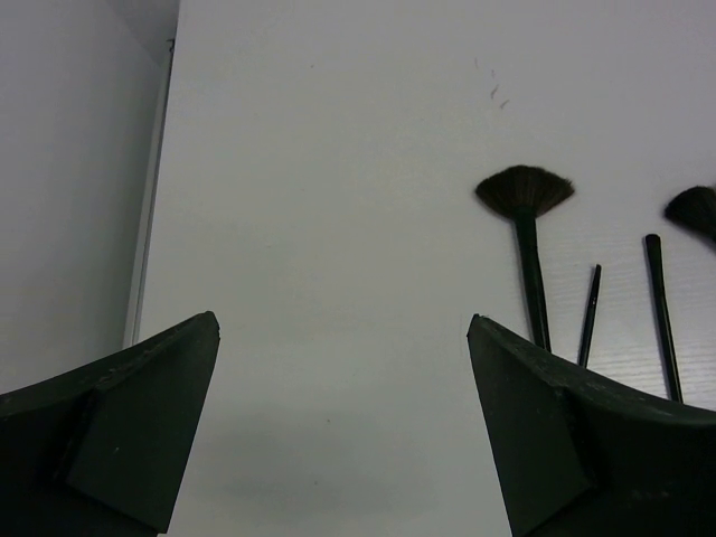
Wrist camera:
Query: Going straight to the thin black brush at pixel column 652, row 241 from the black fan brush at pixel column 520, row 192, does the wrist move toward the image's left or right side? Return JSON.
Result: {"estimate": "right"}
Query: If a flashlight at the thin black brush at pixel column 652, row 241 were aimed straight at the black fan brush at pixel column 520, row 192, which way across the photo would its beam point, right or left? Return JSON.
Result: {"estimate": "left"}
